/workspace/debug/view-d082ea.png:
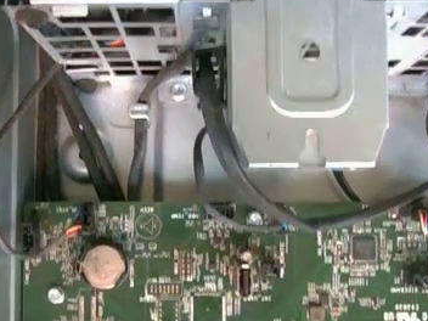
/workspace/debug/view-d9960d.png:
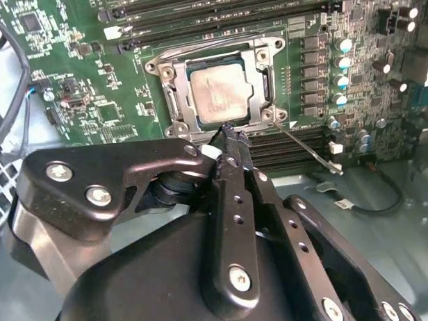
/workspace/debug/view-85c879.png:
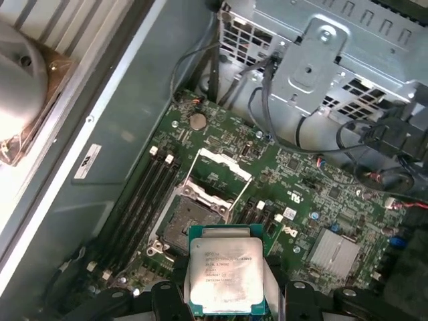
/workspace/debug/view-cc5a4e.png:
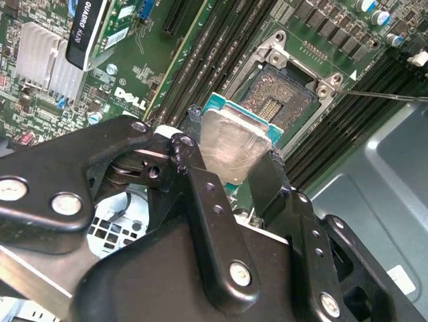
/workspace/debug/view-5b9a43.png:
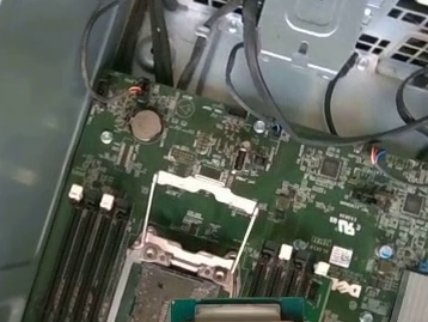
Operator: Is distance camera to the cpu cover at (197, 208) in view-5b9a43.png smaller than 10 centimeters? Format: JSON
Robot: {"answer": false}
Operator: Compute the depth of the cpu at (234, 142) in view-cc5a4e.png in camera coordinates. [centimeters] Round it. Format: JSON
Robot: {"answer_cm": 15}
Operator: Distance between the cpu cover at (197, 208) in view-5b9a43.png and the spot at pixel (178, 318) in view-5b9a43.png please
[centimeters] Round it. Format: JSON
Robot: {"answer_cm": 15}
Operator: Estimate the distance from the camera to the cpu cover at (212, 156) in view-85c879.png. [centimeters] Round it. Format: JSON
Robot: {"answer_cm": 31}
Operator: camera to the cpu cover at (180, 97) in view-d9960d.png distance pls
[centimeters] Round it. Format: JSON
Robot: {"answer_cm": 21}
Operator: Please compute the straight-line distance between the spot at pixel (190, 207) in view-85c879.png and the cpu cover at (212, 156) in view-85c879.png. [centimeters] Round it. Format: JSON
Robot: {"answer_cm": 6}
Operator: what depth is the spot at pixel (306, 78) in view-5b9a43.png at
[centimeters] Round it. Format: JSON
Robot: {"answer_cm": 33}
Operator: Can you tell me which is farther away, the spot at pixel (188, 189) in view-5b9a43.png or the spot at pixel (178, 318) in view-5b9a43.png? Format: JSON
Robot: {"answer": "spot at pixel (188, 189) in view-5b9a43.png"}
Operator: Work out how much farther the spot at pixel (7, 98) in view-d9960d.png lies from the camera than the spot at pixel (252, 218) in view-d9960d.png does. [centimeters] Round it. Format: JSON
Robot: {"answer_cm": 14}
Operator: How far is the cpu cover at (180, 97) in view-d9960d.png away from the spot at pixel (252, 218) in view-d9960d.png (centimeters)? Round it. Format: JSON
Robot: {"answer_cm": 14}
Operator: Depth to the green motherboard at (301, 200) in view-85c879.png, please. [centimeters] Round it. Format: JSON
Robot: {"answer_cm": 31}
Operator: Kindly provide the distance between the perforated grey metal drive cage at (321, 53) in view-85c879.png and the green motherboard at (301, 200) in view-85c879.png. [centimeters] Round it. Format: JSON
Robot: {"answer_cm": 16}
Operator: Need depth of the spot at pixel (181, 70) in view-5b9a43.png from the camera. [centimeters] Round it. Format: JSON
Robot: {"answer_cm": 34}
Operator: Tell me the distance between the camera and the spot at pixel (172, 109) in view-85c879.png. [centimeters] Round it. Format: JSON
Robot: {"answer_cm": 32}
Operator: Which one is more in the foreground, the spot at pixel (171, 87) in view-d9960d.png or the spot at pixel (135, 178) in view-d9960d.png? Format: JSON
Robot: {"answer": "spot at pixel (135, 178) in view-d9960d.png"}
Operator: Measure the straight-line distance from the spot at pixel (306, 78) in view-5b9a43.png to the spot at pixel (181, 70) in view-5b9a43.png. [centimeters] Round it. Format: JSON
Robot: {"answer_cm": 9}
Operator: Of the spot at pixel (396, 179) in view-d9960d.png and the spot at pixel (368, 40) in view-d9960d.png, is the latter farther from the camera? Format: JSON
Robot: {"answer": false}
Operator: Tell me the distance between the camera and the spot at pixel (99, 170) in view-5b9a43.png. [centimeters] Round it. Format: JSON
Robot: {"answer_cm": 31}
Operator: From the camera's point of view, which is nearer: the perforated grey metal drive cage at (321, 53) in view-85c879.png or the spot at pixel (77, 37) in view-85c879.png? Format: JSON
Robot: {"answer": "perforated grey metal drive cage at (321, 53) in view-85c879.png"}
